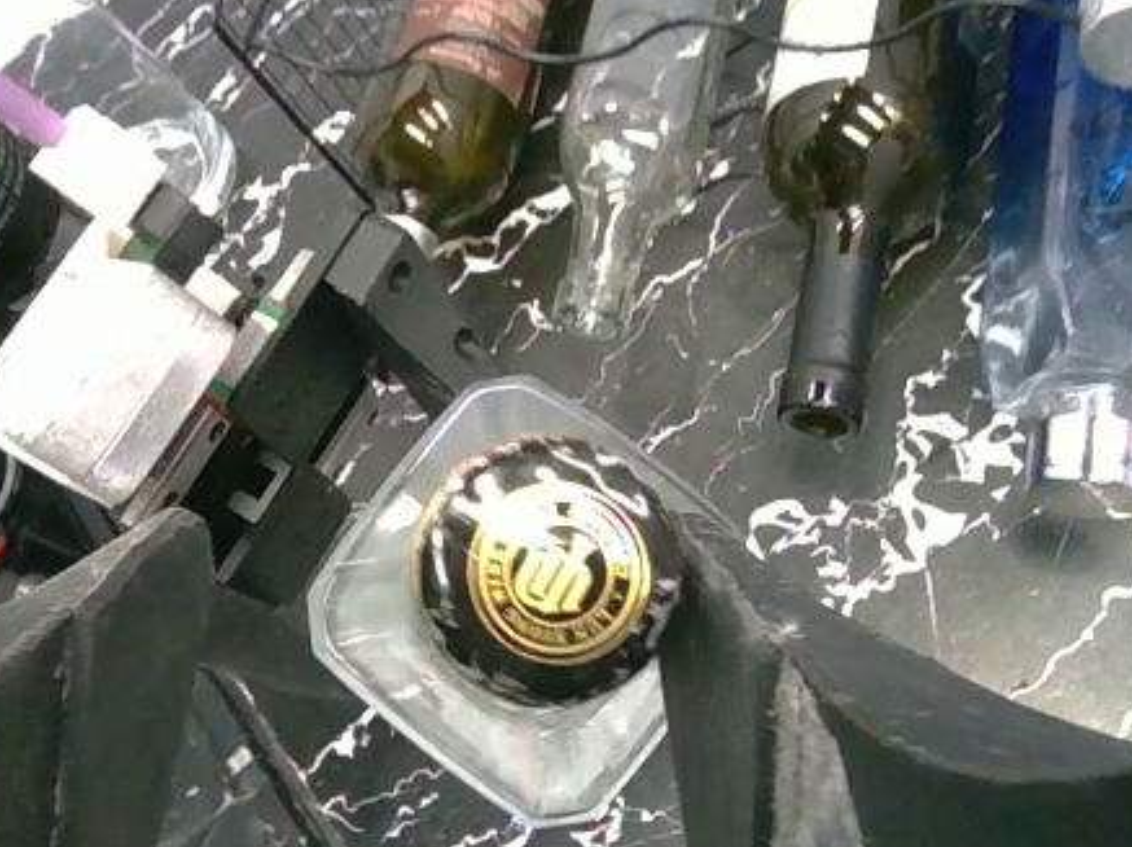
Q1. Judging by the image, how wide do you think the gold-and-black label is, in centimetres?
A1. 2.0 cm.

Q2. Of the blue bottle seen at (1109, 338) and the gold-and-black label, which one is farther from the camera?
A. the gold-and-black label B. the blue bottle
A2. B

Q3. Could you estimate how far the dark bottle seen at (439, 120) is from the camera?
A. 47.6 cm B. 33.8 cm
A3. A

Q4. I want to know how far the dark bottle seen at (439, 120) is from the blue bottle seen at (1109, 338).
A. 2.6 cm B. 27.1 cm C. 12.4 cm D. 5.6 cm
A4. B

